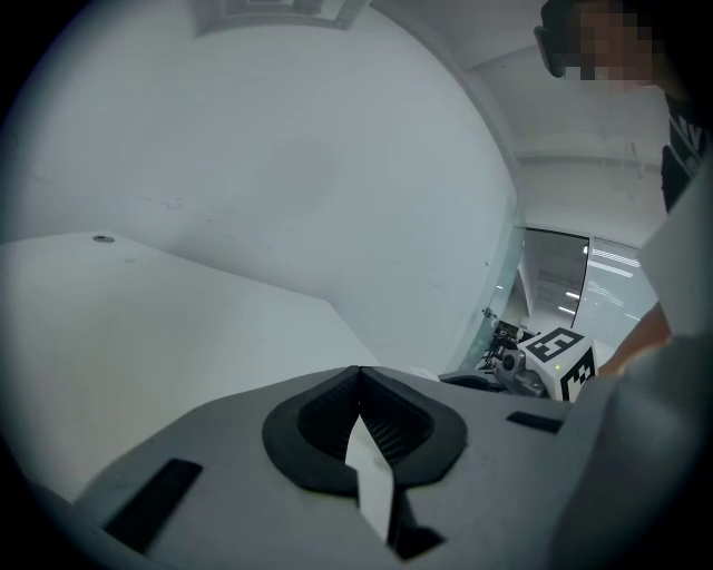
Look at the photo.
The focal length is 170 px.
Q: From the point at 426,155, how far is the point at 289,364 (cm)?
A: 103.5 centimetres
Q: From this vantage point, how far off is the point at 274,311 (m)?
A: 0.349 metres
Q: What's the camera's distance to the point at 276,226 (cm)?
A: 50.6 centimetres
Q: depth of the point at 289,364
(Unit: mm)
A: 216 millimetres
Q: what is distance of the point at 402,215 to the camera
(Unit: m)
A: 0.737 metres
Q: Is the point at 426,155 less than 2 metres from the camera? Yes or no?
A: yes
